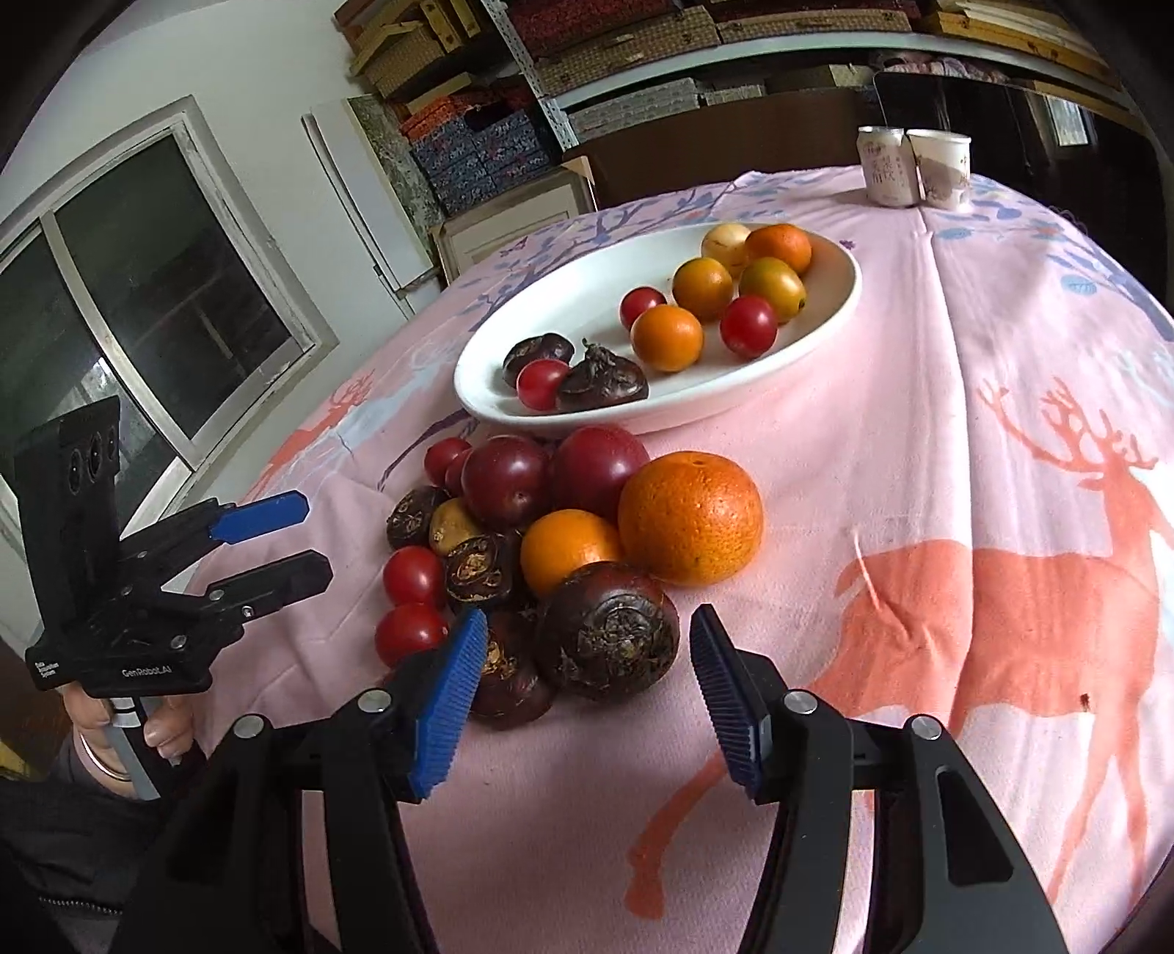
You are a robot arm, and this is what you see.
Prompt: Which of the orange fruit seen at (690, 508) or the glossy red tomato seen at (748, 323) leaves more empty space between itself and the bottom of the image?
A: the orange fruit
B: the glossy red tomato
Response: B

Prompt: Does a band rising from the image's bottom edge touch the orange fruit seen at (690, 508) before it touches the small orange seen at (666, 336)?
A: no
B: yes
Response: B

